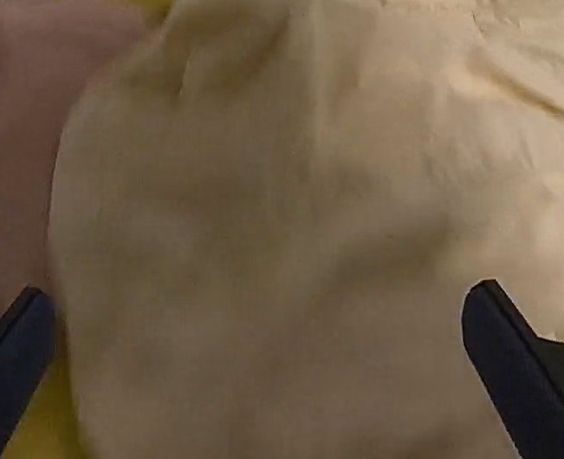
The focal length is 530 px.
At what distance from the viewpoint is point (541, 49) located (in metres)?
0.33

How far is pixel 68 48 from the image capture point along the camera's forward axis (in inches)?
9.11

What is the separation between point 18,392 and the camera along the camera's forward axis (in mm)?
88

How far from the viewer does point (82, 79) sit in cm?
21.8

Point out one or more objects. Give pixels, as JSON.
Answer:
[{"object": "crumpled cream cotton shirt", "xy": [340, 197]}]

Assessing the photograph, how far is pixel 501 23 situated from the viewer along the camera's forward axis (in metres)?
0.34

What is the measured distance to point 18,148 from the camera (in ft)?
0.61

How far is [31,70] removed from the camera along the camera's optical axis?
21.1 cm

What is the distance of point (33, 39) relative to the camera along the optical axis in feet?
0.74

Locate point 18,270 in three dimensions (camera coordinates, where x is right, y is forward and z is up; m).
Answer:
(-0.087, 0.161, -0.016)
